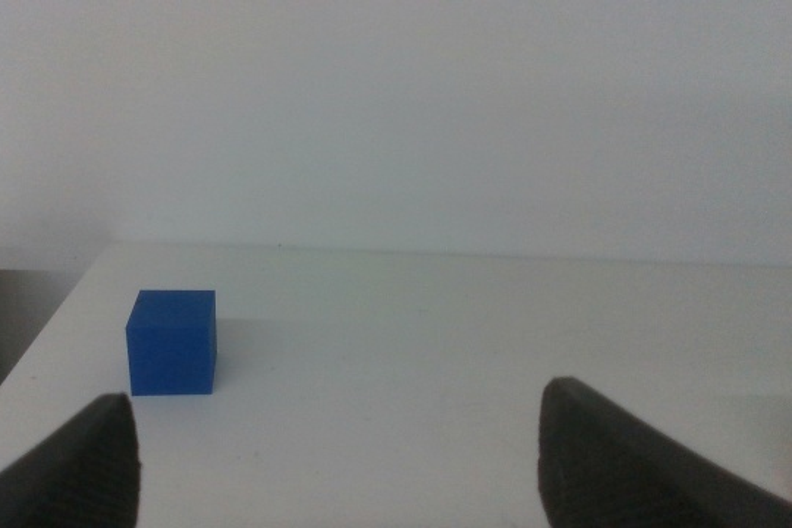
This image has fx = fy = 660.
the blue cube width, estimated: 5.5 cm.
